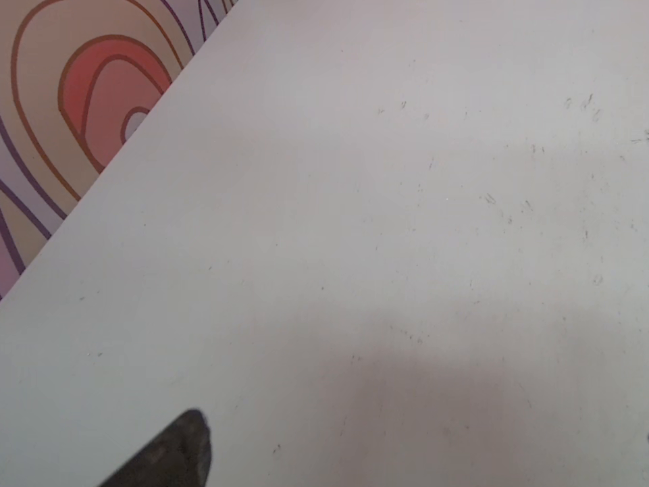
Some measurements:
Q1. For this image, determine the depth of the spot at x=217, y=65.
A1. The spot at x=217, y=65 sits about 33.8 centimeters away.

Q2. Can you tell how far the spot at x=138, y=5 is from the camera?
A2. Depth: 38.1 centimeters.

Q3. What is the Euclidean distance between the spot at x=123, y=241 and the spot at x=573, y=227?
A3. Somewhere around 22.5 centimeters.

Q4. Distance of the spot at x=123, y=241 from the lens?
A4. Estimated at 26.6 centimeters.

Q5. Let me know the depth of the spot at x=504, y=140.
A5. Roughly 22.3 centimeters from the viewpoint.

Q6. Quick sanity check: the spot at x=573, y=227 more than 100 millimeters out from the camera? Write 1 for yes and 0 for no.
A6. 1

